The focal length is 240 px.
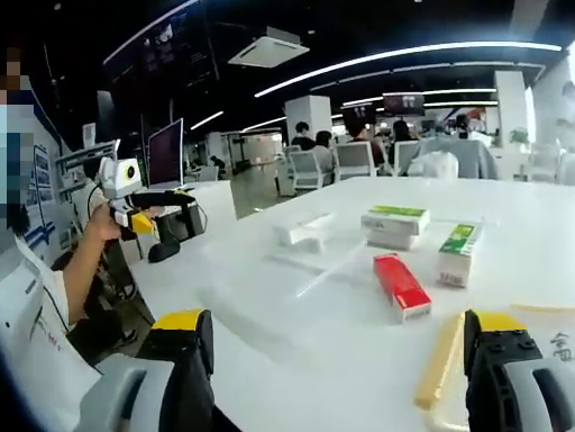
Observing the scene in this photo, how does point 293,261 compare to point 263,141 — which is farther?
point 263,141

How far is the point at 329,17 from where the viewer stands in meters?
2.415

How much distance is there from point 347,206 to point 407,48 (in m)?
4.160

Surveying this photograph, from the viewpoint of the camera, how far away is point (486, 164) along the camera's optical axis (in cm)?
95.4

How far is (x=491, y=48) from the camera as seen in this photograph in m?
2.529

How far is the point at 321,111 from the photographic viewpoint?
5.226 metres

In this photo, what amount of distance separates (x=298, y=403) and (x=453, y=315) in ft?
0.653

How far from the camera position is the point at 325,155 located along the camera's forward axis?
3.053 metres

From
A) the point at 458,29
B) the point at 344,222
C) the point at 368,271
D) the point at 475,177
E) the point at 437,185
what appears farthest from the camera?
the point at 458,29

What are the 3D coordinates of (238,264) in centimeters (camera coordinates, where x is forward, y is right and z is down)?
(47.8, -10.2, 9.9)

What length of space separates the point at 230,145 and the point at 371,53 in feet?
12.292

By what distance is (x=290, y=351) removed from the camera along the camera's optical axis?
0.238 m

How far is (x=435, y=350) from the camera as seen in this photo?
0.182 metres

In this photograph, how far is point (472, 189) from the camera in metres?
0.697

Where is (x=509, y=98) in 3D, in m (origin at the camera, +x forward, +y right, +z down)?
(3.213, 5.001, -2.804)

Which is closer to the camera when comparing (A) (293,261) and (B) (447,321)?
(B) (447,321)

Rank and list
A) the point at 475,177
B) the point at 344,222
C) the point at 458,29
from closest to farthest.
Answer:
1. the point at 344,222
2. the point at 475,177
3. the point at 458,29

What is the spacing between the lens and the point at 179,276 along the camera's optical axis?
46.0 cm

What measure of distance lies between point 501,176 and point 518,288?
117.7cm

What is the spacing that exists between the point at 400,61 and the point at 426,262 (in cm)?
542.1

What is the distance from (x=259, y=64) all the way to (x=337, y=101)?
2644mm

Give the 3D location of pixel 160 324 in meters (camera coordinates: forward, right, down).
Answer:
(0.087, -0.059, 0.047)
